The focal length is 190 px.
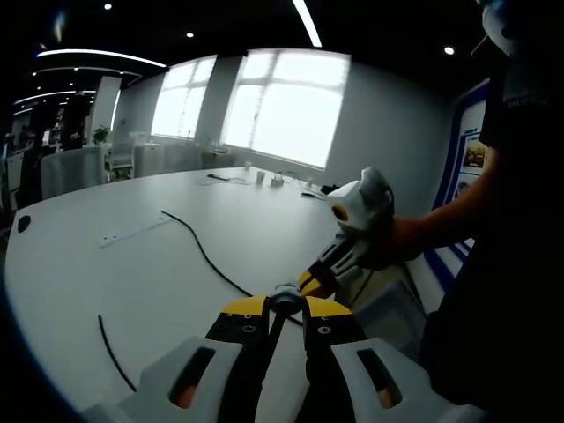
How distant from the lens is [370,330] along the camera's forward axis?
0.27 m

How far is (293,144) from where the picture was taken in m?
2.45

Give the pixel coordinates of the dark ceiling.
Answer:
(219, 27)

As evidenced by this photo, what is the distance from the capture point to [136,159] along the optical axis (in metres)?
2.52

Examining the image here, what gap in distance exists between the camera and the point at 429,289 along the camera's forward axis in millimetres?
1454

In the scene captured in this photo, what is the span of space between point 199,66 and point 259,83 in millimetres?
1745

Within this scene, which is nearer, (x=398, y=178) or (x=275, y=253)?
(x=275, y=253)

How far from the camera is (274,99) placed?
2.37 meters

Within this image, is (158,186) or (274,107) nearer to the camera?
(158,186)

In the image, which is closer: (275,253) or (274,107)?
(275,253)

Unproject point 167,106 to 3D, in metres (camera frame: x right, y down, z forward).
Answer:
(-2.709, -2.467, 3.125)

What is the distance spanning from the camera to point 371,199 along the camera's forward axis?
0.21 m

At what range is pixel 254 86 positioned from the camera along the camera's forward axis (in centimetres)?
242.5

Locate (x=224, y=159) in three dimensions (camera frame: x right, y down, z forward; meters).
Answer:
(-0.903, -0.787, 2.558)

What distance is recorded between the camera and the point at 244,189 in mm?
1181

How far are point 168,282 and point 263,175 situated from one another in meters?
1.30

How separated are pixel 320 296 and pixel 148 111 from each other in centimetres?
561.2

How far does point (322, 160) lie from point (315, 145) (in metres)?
0.23

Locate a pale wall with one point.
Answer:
(379, 132)
